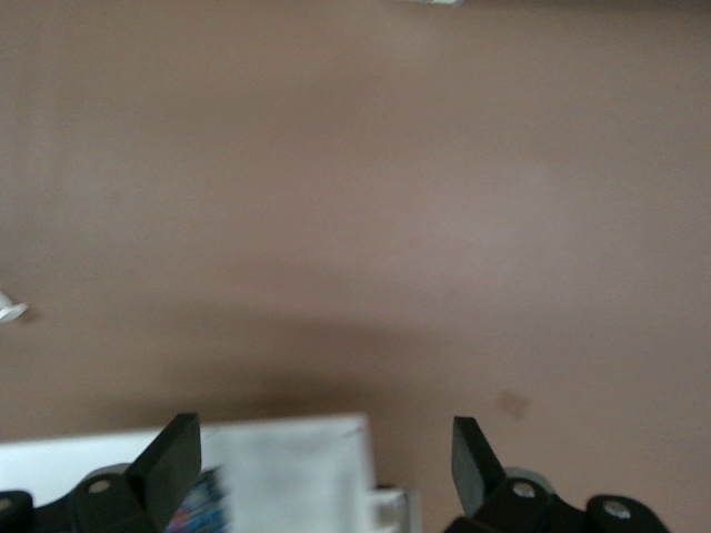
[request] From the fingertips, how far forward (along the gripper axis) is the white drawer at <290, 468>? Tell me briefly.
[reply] 8.4 cm along the approach axis.
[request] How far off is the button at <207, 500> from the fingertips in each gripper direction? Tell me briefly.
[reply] Estimate: 7.8 cm left, 8.8 cm down and 8.1 cm forward.
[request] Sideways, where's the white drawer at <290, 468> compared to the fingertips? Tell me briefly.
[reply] Looks like 2.9 cm left.
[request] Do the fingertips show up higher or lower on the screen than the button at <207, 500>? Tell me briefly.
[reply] The fingertips are higher in the camera image.
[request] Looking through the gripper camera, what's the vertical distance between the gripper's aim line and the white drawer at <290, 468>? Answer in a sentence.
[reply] The white drawer at <290, 468> is 7.0 cm down.
